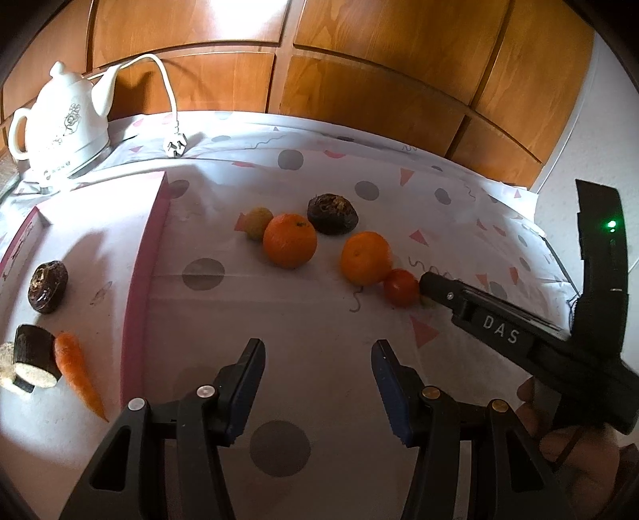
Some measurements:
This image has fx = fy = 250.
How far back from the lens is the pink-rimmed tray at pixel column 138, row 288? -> 11.3 centimeters, roughly.
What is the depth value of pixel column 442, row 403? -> Depth: 6.6 centimeters.
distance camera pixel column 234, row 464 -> The camera is 9.0 centimeters from pixel column 234, row 464.
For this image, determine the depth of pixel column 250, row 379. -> It's 9.1 centimeters away.
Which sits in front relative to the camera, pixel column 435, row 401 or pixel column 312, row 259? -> It's pixel column 435, row 401.
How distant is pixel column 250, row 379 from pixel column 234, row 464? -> 5.3 centimeters
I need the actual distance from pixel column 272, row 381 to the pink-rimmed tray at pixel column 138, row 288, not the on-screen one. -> I get 9.4 centimeters.
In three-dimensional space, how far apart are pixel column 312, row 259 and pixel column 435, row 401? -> Approximately 14.4 centimeters.
